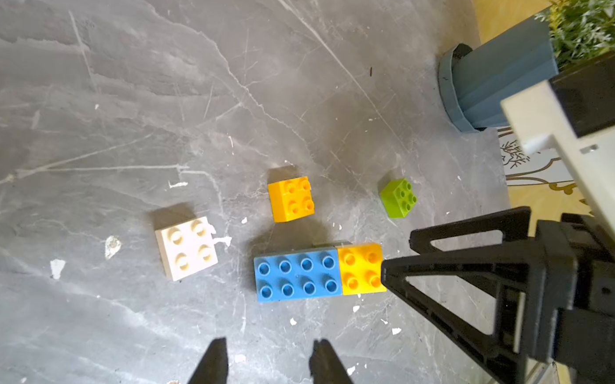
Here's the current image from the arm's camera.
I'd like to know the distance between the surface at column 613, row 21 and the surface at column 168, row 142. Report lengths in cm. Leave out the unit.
48.0
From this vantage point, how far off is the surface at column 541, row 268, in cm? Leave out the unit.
14.6
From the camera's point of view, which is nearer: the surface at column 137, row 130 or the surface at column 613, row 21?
surface at column 137, row 130
